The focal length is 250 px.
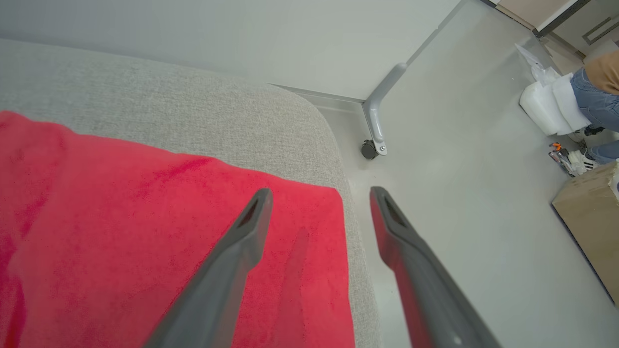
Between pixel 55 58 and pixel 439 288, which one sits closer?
pixel 439 288

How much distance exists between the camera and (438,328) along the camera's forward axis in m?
0.055

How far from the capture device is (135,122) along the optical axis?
20.5 cm

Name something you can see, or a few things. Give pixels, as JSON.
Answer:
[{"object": "pale wall", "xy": [216, 36]}, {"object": "cardboard box", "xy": [593, 221]}, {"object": "small wheel", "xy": [370, 147]}, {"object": "floor", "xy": [464, 195]}]

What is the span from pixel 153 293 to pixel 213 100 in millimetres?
189

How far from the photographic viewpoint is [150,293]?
13.0cm

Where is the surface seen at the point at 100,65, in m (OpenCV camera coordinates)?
(-0.194, -0.101, 0.221)

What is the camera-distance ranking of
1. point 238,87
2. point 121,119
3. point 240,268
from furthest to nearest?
point 238,87
point 121,119
point 240,268

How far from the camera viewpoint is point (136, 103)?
0.215 metres

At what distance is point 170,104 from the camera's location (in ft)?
0.753

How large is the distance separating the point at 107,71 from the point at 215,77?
0.098 m

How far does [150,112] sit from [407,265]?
0.238m

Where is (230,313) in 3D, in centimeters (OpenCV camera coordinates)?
(-2.3, 4.1, 7.0)

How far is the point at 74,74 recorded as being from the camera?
20.4 cm

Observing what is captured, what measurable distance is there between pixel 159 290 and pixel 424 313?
136 mm

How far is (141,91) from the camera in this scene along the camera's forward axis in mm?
223

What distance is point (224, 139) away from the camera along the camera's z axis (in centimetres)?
23.6

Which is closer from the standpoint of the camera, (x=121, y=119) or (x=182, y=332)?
(x=182, y=332)
